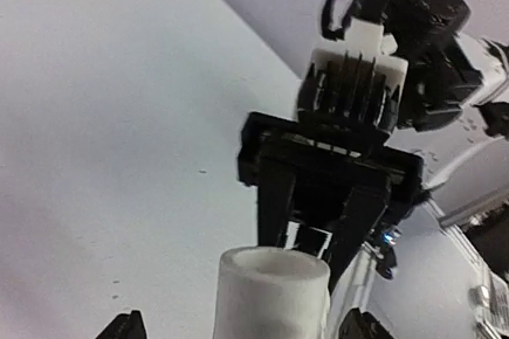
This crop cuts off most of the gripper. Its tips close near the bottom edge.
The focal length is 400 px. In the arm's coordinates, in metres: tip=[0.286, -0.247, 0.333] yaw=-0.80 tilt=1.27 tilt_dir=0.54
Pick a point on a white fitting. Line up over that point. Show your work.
White fitting: pixel (273, 293)
Where the gripper would land: (231, 335)
Gap right in the picture ≈ 0.006 m
Gap up in the picture ≈ 0.011 m
Picture right, in the arm's axes = (cos(yaw), sin(yaw)) = (cos(-0.80), sin(-0.80)) = (0.697, -0.717)
Picture up, in the arm's axes = (-sin(yaw), cos(yaw)) = (0.717, 0.697)
Move = gap right × picture right + gap up × picture up = 0.006 × (0.697, -0.717) + 0.011 × (0.717, 0.697) = (0.012, 0.003) m
New position = tip + move = (0.286, -0.247) + (0.012, 0.003) = (0.298, -0.244) m
Distance to move = √(0.012² + 0.003²) = 0.012 m
Already lined up (within 0.02 m)? 0.012 < 0.02, so yes
